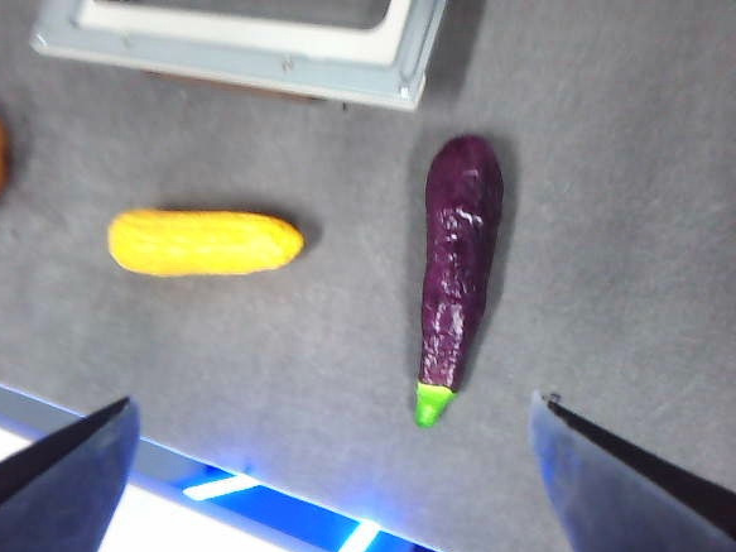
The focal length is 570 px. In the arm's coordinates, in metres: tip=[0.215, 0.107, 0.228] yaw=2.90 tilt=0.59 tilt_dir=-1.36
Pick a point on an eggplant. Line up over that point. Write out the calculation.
Eggplant: at (458, 265)
Spot straight below the gripper: (436, 400)
Error right in the picture ≈ 0.015 m
Error up in the picture ≈ 0.073 m
Picture right, in the arm's axes = (cos(yaw), sin(yaw)) = (cos(2.90), sin(2.90)) = (-0.971, 0.239)
Picture up, in the arm's axes = (-sin(yaw), cos(yaw)) = (-0.239, -0.971)
Move = error right × picture right + error up × picture up = 0.015 × (-0.971, 0.239) + 0.073 × (-0.239, -0.971) = (-0.032, -0.067) m
Goal = tip + move = (0.215, 0.107) + (-0.032, -0.067) = (0.183, 0.040) m
Distance to move = √((-0.032)² + (-0.067)²) = 0.074 m
Lined up to begin with (within 0.02 m)? 0.074 ≥ 0.02, so no
